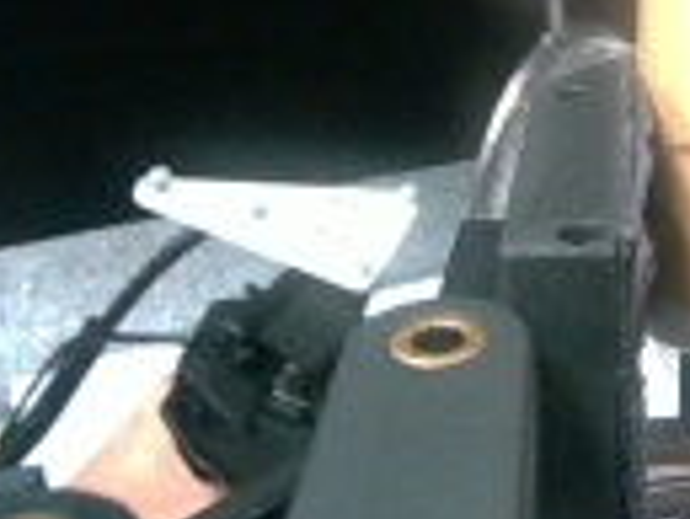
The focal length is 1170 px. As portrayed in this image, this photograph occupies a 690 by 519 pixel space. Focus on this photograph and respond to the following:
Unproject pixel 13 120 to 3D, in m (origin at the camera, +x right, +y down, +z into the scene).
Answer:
(-0.345, -0.155, 1.363)

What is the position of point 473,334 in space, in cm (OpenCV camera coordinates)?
(0.8, 0.5, 7.2)

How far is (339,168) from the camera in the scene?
145.9 centimetres

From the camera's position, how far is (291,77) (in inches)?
53.94

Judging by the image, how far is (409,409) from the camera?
0.219 feet

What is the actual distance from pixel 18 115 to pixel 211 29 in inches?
8.75

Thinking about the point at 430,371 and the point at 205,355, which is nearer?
the point at 430,371

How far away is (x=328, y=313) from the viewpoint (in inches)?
14.73

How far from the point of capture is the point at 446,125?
1441mm

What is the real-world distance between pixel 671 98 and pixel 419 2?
1.27m

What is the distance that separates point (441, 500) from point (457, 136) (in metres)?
1.41

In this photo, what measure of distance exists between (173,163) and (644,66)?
134.3 centimetres

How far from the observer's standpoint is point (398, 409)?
6.7cm

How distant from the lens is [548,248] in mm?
74

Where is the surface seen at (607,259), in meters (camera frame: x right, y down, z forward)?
(0.016, 0.000, 0.073)

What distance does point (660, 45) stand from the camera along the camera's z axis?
0.10 m

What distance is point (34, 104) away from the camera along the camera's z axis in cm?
135.5

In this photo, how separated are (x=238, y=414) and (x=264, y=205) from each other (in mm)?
62

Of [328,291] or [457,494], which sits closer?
[457,494]
